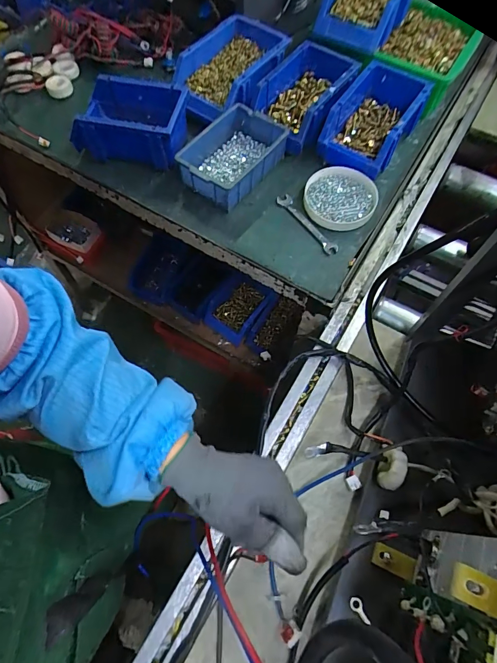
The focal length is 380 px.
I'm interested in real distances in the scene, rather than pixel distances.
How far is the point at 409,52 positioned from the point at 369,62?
10.5cm

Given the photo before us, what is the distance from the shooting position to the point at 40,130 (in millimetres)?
605

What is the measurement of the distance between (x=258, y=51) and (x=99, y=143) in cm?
32.3

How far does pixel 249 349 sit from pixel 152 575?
0.611 metres

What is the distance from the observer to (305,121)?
0.586m

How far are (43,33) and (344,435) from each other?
85.2 cm

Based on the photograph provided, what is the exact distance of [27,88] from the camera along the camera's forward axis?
640 mm

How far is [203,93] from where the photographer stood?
63.0 cm

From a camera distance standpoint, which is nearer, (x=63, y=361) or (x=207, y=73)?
(x=63, y=361)

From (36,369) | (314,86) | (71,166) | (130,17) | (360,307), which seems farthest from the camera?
(130,17)

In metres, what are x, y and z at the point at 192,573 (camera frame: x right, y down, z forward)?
(-0.057, 0.248, 0.394)

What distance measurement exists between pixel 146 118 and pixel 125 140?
0.280ft

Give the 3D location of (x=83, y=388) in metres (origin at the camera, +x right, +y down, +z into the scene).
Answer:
(-0.138, 0.047, 0.319)

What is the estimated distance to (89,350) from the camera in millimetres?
324

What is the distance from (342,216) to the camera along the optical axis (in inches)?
22.07

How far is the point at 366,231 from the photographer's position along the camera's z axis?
560mm

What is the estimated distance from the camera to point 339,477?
0.429m

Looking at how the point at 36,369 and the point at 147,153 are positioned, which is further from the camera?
the point at 147,153

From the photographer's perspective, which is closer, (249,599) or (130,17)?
(249,599)

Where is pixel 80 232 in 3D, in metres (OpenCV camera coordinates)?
(-0.440, -0.260, 1.005)

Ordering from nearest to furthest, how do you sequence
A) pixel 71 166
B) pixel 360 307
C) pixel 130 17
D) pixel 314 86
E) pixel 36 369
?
pixel 36 369 → pixel 360 307 → pixel 71 166 → pixel 314 86 → pixel 130 17

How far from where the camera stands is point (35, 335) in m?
0.297

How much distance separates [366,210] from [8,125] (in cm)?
56.7
